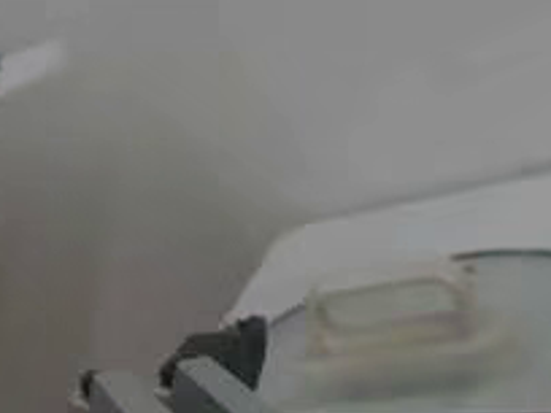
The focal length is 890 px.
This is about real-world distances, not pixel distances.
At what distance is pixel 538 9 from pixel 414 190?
179mm

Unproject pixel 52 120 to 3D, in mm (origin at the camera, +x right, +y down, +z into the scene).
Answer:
(-188, -76, 793)

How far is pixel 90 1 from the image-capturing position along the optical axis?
741 mm

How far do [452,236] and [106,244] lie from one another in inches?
13.36

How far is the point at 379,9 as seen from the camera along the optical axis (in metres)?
0.677

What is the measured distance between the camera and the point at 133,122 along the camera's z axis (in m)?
0.773

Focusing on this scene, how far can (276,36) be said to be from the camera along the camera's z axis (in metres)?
0.708

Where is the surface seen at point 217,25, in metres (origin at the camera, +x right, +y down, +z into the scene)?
(-0.045, -0.146, 0.719)

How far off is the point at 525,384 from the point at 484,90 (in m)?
0.308

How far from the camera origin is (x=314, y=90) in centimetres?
71.7

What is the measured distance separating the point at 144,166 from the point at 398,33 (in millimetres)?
252

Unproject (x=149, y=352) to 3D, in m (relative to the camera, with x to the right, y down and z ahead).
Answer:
(-0.111, 0.132, 0.857)

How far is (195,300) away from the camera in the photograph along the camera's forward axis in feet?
2.704

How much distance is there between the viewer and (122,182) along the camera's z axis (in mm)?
798

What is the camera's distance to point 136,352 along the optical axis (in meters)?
0.862

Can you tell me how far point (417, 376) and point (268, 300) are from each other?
0.190 metres

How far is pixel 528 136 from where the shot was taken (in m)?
0.682
